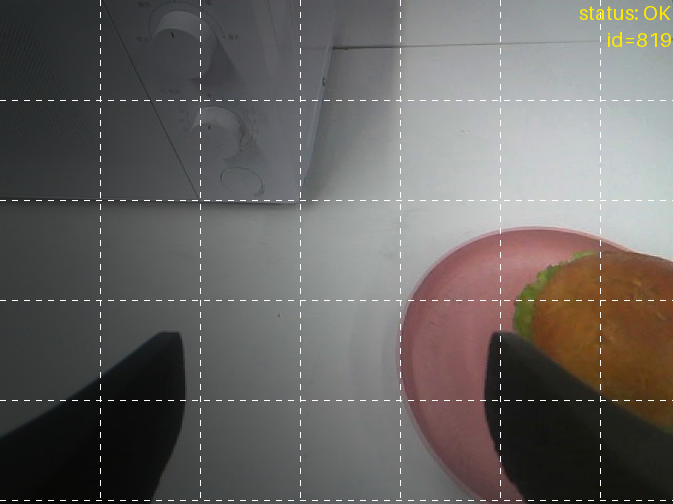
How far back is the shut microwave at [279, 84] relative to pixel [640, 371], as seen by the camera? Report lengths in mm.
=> 108 mm.
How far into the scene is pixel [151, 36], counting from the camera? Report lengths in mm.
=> 335 mm.
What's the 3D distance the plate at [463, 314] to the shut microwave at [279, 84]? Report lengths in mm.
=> 216 mm.
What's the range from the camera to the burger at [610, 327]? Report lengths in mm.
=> 277 mm.
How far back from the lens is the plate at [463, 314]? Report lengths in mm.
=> 392 mm.
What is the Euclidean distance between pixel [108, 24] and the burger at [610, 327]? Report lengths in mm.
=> 342 mm.
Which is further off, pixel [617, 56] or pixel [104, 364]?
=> Pixel [617, 56].
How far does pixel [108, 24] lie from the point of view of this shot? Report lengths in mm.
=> 332 mm.
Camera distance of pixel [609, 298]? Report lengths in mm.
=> 285 mm.
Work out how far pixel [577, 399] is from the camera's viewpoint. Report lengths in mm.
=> 90 mm.
